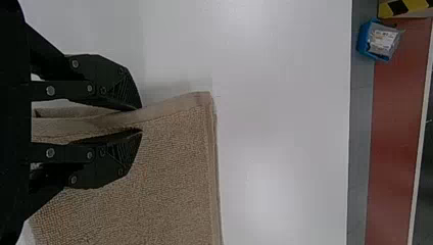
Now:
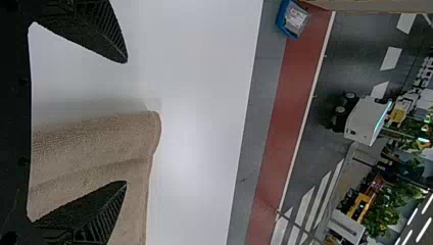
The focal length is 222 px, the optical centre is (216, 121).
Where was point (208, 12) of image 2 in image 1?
[285, 97]
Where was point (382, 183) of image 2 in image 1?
out of view
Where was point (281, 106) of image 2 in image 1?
[382, 140]
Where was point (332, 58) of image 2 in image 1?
out of view
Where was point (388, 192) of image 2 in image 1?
out of view
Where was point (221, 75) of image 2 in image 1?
[309, 158]
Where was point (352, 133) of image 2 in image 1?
out of view
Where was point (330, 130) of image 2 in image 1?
out of view
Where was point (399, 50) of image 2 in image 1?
out of view
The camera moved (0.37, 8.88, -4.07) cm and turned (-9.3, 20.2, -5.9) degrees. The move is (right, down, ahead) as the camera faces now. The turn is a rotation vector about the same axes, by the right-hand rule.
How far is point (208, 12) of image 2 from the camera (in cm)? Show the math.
Match in image 1: (285, 97)
Lens distortion: small
Without the rotation = (285, 97) rotated by (9.3, -20.2, 5.9) degrees = (209, 64)
Shift in y = 64 − 12 = 52 px
Pixels from centre = 64 − 121 = -57 px
Depth = (focal length × move down − pixels from centre × move ahead) / shift = (222 × 8.88 − (-57) × (-4.07)) / 52 = (1971.36 − 231.99) / 52 = 1739.37 / 52 = 33.4 cm
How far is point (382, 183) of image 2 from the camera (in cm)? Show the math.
Match in image 1: out of view, so can't triangulate
Estimated depth ≈ 880.0 cm
